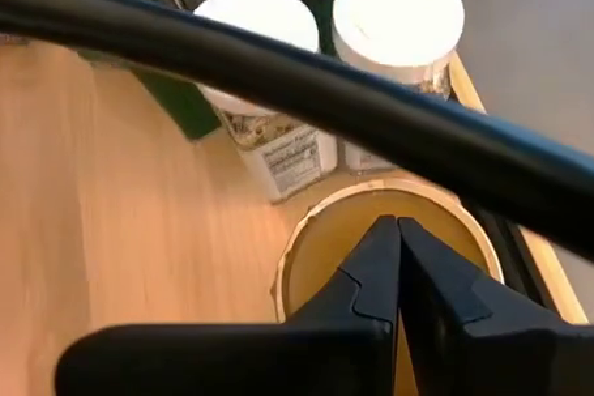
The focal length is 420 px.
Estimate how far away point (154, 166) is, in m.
0.23
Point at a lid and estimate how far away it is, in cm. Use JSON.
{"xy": [261, 9], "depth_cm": 13.7}
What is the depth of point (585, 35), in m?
1.29
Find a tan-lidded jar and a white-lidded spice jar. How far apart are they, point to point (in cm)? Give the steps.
Tan-lidded jar: pixel (328, 233), depth ≈ 12.9 cm
White-lidded spice jar: pixel (397, 5), depth ≈ 13.8 cm
Offset in the image plane ≈ 7.6 cm
Depth offset = 13.8 - 12.9 = 0.9 cm
Total distance = sqrt(offset in the image plane^2 + depth offset^2) = sqrt(7.6^2 + 0.9^2) = 7.7 cm
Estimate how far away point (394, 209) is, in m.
0.13
